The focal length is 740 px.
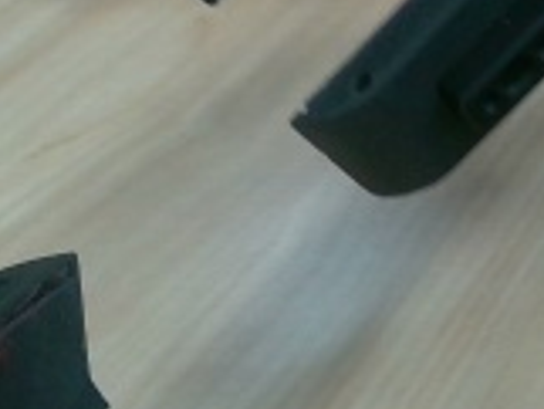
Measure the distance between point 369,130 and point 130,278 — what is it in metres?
0.155

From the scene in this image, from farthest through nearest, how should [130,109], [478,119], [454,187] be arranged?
1. [130,109]
2. [454,187]
3. [478,119]

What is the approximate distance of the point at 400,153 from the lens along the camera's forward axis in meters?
0.108

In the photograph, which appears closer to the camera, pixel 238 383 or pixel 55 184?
pixel 238 383

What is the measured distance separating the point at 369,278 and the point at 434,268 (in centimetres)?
2.1

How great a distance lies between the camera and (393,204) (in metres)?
0.255

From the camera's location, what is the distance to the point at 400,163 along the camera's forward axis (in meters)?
0.109

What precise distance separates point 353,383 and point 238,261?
58 mm

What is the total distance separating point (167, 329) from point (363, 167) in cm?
13.8

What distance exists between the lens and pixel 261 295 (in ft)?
0.774

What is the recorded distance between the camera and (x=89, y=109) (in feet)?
0.970

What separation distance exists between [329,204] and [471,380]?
0.261 feet

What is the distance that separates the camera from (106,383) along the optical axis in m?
0.221

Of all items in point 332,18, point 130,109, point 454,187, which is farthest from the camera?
point 332,18

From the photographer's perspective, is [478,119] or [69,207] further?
[69,207]

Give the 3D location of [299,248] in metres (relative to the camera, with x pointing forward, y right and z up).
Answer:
(0.246, 0.009, -0.015)

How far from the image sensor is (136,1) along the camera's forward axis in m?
0.337

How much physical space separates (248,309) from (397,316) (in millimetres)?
47

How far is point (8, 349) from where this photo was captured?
7.9cm

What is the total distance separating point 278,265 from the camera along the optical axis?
0.243 metres

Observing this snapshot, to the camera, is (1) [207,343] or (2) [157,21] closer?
(1) [207,343]

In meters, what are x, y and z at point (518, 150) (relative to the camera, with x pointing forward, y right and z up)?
(0.266, 0.091, 0.020)

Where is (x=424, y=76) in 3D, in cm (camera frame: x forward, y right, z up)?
(10.7, 2.2, 1.8)
